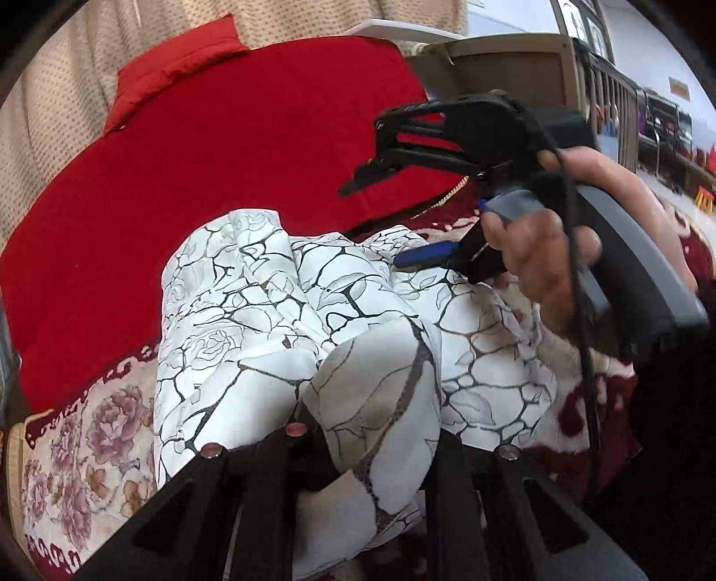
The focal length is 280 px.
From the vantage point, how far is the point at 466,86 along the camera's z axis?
1.922 ft

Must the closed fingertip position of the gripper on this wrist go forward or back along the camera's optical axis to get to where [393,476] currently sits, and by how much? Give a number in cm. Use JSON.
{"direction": "back", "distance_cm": 6.7}

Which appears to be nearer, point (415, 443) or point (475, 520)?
point (475, 520)

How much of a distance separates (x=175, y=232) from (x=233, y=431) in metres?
0.441

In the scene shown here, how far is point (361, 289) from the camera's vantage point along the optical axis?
0.190m

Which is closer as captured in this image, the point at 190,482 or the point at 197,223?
the point at 190,482

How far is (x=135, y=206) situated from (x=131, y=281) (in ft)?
0.482

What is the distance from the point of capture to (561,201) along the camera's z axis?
107 mm

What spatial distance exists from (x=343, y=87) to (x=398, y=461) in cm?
61.2

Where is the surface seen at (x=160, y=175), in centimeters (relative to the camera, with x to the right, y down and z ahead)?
(-37.1, -24.9, 37.5)

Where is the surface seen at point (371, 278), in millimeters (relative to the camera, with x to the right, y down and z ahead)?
(11, -21, 199)

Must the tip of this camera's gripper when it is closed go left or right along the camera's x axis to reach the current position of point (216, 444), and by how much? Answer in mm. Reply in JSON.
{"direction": "left", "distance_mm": 44}

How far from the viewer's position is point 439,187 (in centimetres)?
47.5

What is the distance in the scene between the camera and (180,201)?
1.277 feet

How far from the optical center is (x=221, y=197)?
1.324 feet

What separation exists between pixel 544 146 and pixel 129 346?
0.583m

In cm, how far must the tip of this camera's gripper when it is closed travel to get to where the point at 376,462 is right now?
6.8

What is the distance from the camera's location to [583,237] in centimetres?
9.6

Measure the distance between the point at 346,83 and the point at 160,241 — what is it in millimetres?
479

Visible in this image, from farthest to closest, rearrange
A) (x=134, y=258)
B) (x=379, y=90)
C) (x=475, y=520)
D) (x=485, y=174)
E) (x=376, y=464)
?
(x=379, y=90) > (x=134, y=258) > (x=485, y=174) > (x=376, y=464) > (x=475, y=520)

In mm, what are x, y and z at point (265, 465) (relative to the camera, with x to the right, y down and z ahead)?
(-25, 44, 64)

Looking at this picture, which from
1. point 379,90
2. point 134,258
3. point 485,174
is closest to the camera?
point 485,174

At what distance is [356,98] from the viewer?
0.436 metres

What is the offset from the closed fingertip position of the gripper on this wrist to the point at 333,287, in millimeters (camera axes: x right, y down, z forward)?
(-17, -49, 68)

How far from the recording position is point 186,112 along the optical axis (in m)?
0.363

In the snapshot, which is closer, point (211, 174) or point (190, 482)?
point (190, 482)

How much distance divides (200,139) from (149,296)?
30.4 cm
